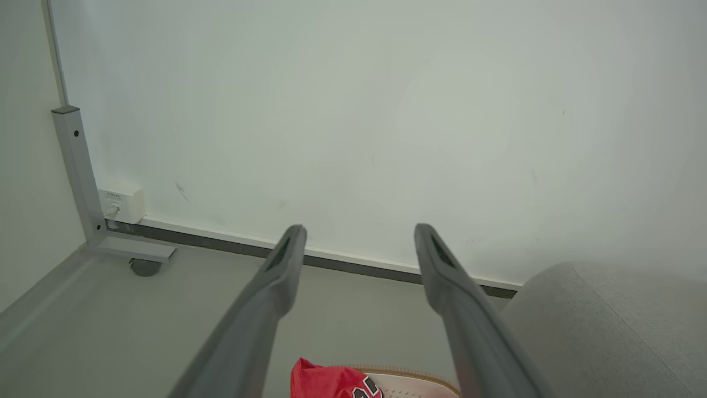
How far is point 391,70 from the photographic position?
0.574 m

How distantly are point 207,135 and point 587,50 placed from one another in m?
0.873

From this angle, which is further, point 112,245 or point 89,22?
point 112,245

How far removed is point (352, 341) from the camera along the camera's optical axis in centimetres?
65.6

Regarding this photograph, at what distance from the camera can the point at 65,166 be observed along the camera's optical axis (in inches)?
20.01

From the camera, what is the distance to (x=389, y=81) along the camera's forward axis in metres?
0.585

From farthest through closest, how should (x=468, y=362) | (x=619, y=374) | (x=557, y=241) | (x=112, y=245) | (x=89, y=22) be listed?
(x=557, y=241) → (x=112, y=245) → (x=89, y=22) → (x=619, y=374) → (x=468, y=362)

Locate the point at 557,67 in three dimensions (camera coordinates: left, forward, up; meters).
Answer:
(-0.447, 0.572, 0.316)

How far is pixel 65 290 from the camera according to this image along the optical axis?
571 mm

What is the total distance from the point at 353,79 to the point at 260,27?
8.37 inches

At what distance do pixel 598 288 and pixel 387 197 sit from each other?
0.479 metres

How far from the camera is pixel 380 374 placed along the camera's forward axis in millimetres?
453

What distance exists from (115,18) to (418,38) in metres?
0.622

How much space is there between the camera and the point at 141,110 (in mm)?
600

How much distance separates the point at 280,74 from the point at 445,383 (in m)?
0.683

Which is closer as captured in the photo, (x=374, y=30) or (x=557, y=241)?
(x=374, y=30)

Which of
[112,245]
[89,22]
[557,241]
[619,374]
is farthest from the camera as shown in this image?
[557,241]

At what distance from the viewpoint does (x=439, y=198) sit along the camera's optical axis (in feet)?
2.389

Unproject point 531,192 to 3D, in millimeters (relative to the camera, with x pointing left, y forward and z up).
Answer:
(-483, 724, 51)

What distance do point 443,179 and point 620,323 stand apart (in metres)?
0.442

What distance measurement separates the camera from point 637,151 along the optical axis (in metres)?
0.664

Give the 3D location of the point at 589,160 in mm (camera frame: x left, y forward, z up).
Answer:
(-612, 678, 132)

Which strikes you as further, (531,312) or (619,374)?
(531,312)
